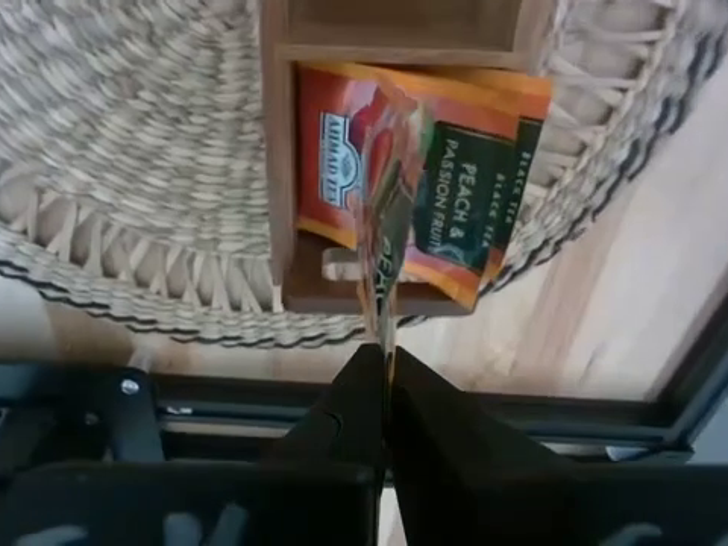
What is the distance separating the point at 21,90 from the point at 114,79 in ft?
0.128

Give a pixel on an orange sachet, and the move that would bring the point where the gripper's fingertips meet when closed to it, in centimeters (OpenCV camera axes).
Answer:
(455, 167), offset (2.3, -5.0, 3.6)

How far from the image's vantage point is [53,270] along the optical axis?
237 millimetres

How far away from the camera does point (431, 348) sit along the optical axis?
0.281 m

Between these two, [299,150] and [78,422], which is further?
[78,422]

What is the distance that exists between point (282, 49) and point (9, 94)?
12.9 cm

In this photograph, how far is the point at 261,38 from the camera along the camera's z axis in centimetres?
13.9

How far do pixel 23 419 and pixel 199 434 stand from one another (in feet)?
0.312

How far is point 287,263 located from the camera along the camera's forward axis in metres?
0.179

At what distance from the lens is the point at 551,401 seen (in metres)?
0.306

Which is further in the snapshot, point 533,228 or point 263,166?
point 533,228

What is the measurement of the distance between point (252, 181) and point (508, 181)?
0.377 ft

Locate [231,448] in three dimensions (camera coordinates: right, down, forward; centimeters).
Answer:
(-8.3, 11.0, 30.4)

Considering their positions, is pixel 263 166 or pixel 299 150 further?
pixel 263 166

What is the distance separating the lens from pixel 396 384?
87 millimetres

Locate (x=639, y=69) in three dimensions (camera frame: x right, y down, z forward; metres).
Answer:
(0.106, -0.079, 0.196)

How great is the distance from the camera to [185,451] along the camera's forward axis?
0.302 meters

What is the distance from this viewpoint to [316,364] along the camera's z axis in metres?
0.284
